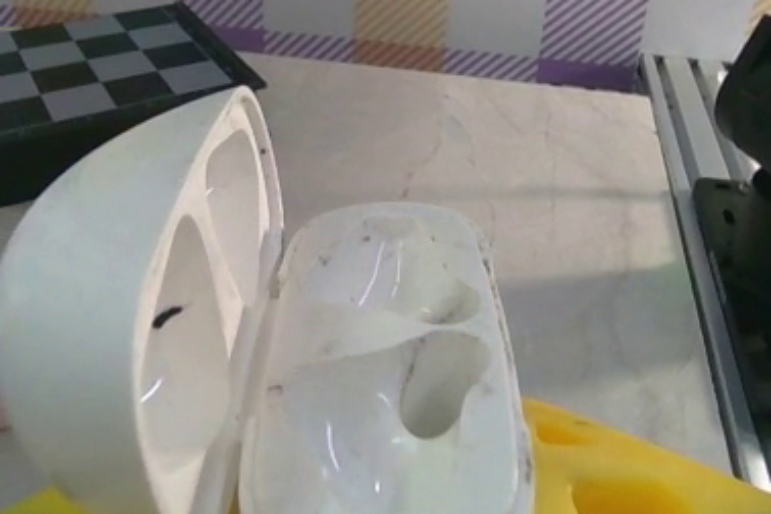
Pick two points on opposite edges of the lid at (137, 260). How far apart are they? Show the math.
Actual span ≈ 3.3 cm
Edge pixels: (89, 508), (167, 110)
Span in the image = √((167 − 89)² + (508 − 110)²) = 406 px
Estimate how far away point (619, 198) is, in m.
0.52
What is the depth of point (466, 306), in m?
0.07
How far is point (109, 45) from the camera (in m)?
0.60
